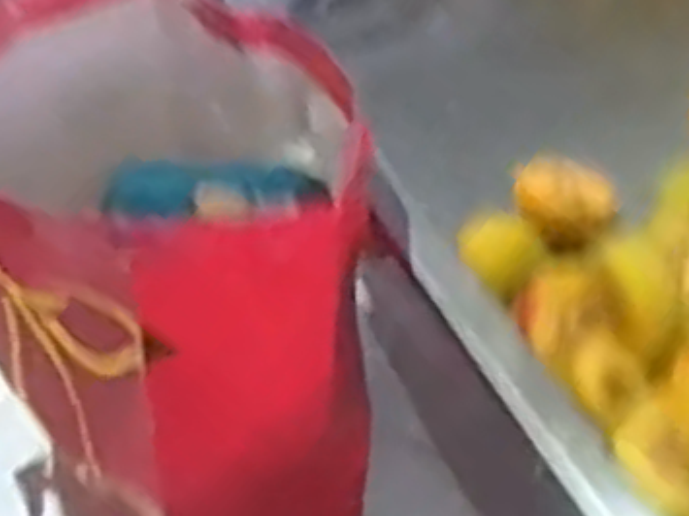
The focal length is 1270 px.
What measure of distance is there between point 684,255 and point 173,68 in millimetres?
346

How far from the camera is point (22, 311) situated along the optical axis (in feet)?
2.25

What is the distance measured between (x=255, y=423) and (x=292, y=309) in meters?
0.06

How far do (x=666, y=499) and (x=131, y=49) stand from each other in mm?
432

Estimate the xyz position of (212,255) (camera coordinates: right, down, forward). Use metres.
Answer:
(-0.061, -0.002, 0.598)

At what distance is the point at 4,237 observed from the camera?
0.65 m

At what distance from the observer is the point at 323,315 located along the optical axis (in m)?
0.63

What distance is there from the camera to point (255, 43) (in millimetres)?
734

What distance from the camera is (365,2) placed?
94.0 centimetres

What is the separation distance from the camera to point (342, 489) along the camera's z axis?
76.1 cm

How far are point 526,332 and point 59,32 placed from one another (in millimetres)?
335

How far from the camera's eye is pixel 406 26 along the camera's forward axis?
36.51 inches

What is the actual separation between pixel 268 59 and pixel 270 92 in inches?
0.91

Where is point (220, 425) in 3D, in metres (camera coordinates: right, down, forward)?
(-0.060, 0.082, 0.637)

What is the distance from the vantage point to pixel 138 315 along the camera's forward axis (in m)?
0.61

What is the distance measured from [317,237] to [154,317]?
0.277ft

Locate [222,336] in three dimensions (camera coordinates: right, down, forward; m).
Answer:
(-0.058, 0.037, 0.615)

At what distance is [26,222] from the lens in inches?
25.56
